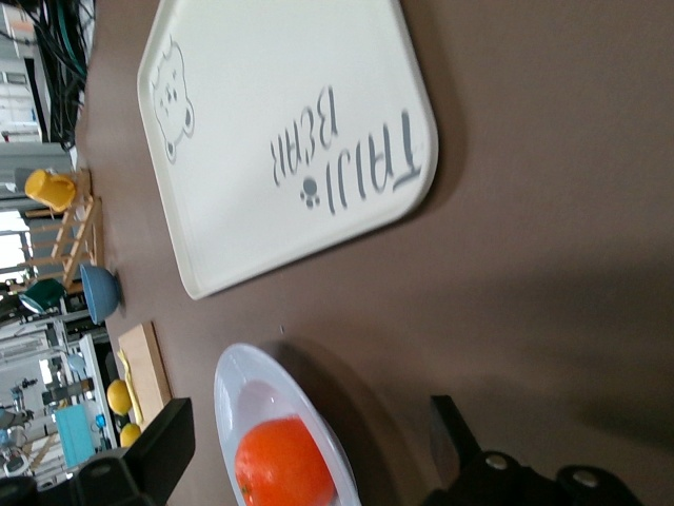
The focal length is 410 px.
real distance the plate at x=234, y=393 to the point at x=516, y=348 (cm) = 26
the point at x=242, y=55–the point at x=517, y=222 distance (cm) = 23
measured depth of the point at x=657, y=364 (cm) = 13
